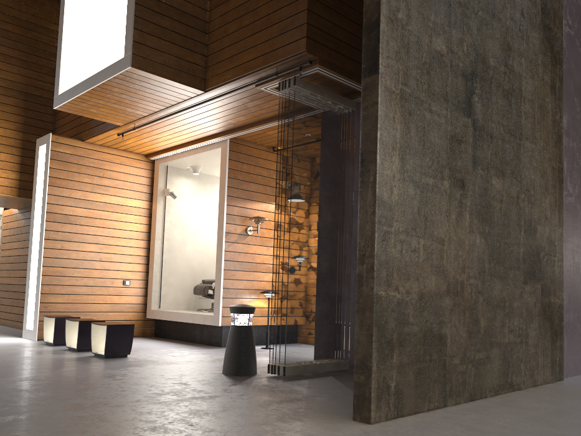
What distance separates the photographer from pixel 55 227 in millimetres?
8263

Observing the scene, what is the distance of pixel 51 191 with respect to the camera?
8279 millimetres

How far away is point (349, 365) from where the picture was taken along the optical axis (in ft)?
19.3

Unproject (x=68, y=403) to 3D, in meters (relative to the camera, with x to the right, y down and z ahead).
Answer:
(-1.56, 1.30, 3.80)

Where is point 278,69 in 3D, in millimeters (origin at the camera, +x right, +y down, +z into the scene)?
(-125, -1491, 5649)

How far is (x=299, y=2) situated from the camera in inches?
212

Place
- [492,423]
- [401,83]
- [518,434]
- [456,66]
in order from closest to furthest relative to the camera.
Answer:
[518,434] → [492,423] → [401,83] → [456,66]

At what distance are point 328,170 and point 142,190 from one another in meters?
4.51

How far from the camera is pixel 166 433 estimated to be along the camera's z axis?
3086 mm

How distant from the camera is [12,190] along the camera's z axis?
9.01 m

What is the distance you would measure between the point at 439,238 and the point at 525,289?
5.29 ft

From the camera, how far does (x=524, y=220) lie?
5.31 meters

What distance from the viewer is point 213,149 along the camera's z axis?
327 inches

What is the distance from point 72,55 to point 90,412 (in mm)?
5193

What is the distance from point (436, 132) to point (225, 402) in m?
2.59

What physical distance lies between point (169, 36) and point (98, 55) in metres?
1.88

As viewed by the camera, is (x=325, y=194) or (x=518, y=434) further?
(x=325, y=194)

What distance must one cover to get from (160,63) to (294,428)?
13.9 ft

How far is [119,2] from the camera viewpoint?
776 centimetres

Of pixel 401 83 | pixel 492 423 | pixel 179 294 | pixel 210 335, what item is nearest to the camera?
pixel 492 423

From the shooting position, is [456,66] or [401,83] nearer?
[401,83]

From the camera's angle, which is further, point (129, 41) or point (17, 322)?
point (17, 322)

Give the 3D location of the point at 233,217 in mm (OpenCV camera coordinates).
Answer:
(-826, -11, 8052)
